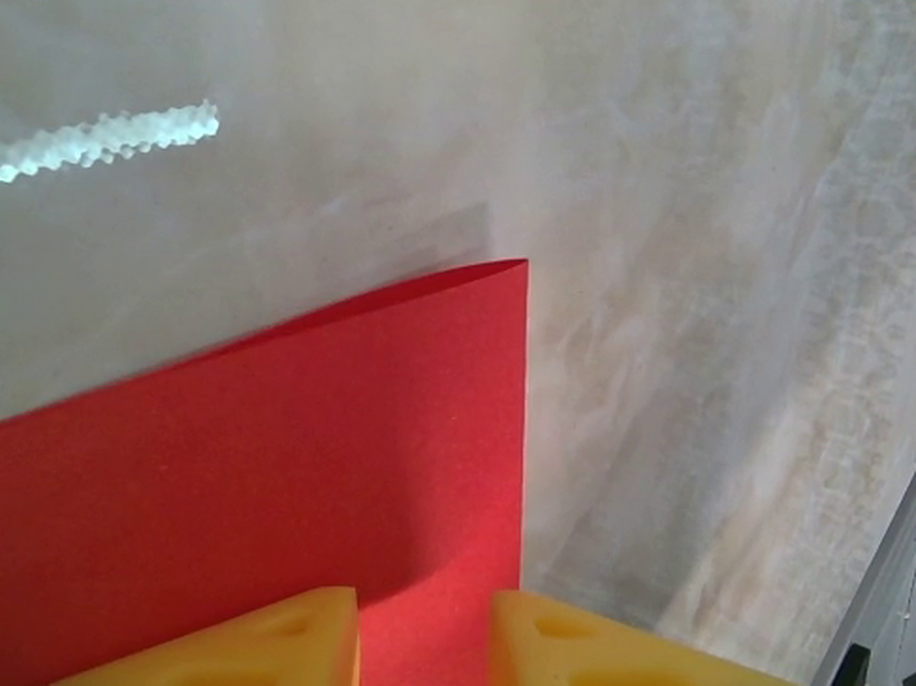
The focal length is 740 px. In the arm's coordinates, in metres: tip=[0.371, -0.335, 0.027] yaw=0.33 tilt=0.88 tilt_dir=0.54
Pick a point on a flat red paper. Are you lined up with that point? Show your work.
Flat red paper: at (204, 461)
Going straight down, the gripper lands at: (379, 600)
Error right in the image ~ -0.024 m
Error up in the image ~ 0.028 m
Image right, in the arm's axes = (cos(yaw), sin(yaw)) = (cos(0.33), sin(0.33)) = (0.946, 0.324)
Image up, in the arm's axes = (-sin(yaw), cos(yaw)) = (-0.324, 0.946)
Move = error right * image right + error up * image up = -0.024 * (0.946, 0.324) + 0.028 * (-0.324, 0.946) = (-0.032, 0.019) m
Target = tip + move = (0.371, -0.335) + (-0.032, 0.019) = (0.339, -0.316) m
Length of the move = sqrt((-0.032)**2 + 0.019**2) = 0.037 m
Lined up (within 0.02 m)? 0.037 >= 0.02, so no
